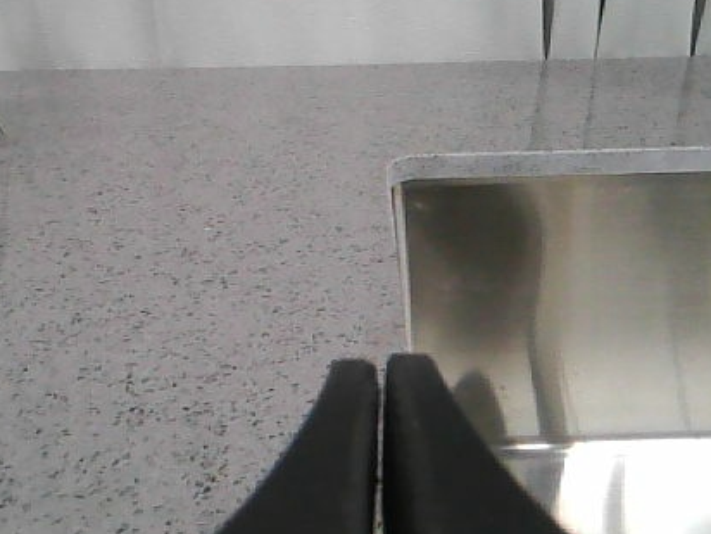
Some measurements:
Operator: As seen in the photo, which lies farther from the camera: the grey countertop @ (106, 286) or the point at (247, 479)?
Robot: The grey countertop @ (106, 286).
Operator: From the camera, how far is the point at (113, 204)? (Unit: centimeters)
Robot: 41.4 cm.
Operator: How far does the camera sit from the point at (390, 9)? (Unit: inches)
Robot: 23.0 in.
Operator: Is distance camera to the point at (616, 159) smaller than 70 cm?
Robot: Yes.
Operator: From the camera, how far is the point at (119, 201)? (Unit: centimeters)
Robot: 41.6 cm.
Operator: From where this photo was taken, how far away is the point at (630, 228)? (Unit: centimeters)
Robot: 46.8 cm.
